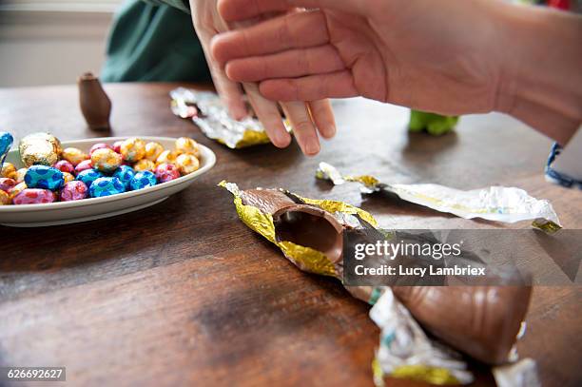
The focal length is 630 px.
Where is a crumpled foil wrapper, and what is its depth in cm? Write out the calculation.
Position in the image: (460, 199)
Edges: (316, 174), (557, 216)
Size in the image = sqrt((557 - 316)^2 + (216 - 174)^2) = 245 px
Actual size: about 20.2 cm
Distance = focal length * actual size / size in the image = 630 * 20.2 / 245 = 51.9 cm
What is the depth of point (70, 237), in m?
0.46
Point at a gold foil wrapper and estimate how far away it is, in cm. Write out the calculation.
Position in the image: (218, 119)
Edges: (170, 95), (268, 143)
Size in the image = sqrt((268 - 170)^2 + (143 - 95)^2) = 109 px
Actual size: about 11.6 cm
Distance = focal length * actual size / size in the image = 630 * 11.6 / 109 = 67.0 cm
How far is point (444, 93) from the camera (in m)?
0.49
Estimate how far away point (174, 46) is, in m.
0.89
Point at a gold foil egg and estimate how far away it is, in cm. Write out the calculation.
Position in the image: (39, 149)
Edges: (18, 149), (61, 148)
Size in the image = sqrt((61 - 18)^2 + (149 - 148)^2) = 43 px
Actual size: about 3.3 cm
Distance = focal length * actual size / size in the image = 630 * 3.3 / 43 = 48.3 cm
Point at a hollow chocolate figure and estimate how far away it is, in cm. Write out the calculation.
Position in the image: (94, 103)
Edges: (86, 72), (102, 129)
Size in the image = sqrt((102 - 86)^2 + (129 - 72)^2) = 59 px
Actual size: about 6.0 cm
Distance = focal length * actual size / size in the image = 630 * 6.0 / 59 = 64.1 cm
